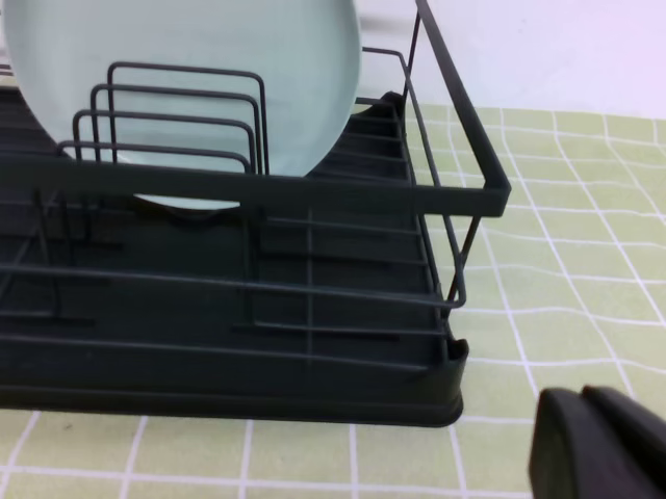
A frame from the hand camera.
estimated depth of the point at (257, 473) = 28.8 cm
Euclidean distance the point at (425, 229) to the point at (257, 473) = 21.4 cm
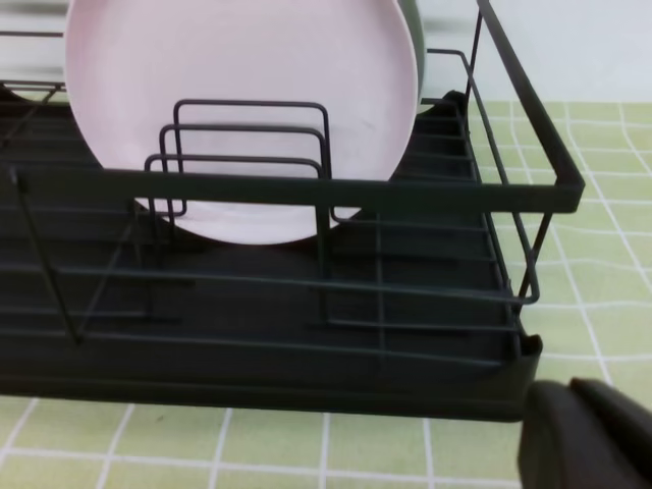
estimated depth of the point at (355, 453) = 30.0 cm
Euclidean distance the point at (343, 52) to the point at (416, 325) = 16.7 cm
